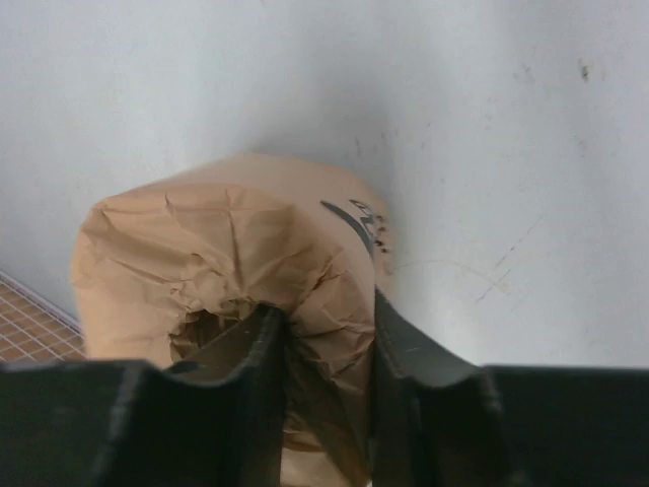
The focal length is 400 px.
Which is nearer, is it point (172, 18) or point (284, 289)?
point (284, 289)

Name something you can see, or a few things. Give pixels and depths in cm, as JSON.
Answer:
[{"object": "tan-brown roll", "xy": [223, 238], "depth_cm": 10.8}]

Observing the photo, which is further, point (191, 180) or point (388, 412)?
point (191, 180)

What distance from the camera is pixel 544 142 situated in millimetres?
175

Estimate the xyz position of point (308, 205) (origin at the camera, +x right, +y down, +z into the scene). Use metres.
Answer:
(-0.006, -0.012, 0.114)

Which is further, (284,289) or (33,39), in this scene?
(33,39)

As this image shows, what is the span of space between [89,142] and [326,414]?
0.260m

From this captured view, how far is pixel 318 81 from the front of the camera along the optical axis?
0.207 metres

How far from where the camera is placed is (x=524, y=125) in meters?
0.176

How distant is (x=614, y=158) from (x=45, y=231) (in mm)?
369

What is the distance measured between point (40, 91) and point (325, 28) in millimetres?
219

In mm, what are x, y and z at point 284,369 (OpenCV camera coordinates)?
(-12, 33, 105)

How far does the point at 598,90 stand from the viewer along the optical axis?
0.539ft

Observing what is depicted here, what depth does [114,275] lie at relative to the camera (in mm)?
117

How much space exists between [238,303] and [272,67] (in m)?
0.153

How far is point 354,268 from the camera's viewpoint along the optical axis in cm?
10.7

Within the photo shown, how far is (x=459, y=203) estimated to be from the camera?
7.56 inches

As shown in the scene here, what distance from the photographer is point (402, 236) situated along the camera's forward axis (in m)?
0.205
